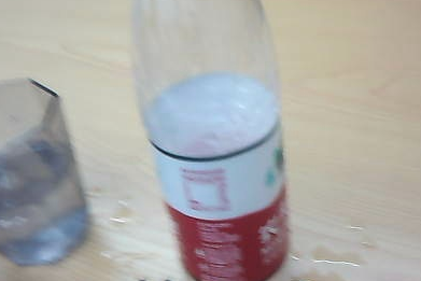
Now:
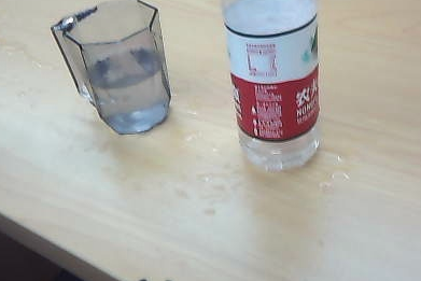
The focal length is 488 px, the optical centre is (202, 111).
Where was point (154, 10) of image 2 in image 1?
[53, 96]
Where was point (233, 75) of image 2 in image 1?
[166, 204]
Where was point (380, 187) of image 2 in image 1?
out of view
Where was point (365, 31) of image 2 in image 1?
[328, 94]
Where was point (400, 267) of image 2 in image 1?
out of view
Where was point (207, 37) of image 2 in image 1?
[138, 107]
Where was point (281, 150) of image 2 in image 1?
out of view
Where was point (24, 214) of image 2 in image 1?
out of view
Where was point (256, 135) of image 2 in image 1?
out of view
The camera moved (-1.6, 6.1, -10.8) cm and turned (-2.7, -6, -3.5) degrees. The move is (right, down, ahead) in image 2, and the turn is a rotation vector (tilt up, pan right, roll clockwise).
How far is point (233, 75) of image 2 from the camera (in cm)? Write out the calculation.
Match in image 1: (166, 204)
Lens distortion: small
Corrected for the turn = (166, 204) rotated by (2.7, 6, 3.5) degrees = (212, 179)
Parallax in y = 179 - 75 = 104 px
Pixels from centre = 179 - 111 = 68 px
Depth = (focal length * move down - pixels from centre * move ahead) / parallax = (488 * 6.1 - 68 * (-10.8)) / 104 = (2976.8 - (-734.4)) / 104 = 3711.2 / 104 = 35.7 cm
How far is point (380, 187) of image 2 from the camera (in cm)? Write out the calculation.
Match in image 1: out of view, so can't triangulate
Estimated depth: about 36.3 cm
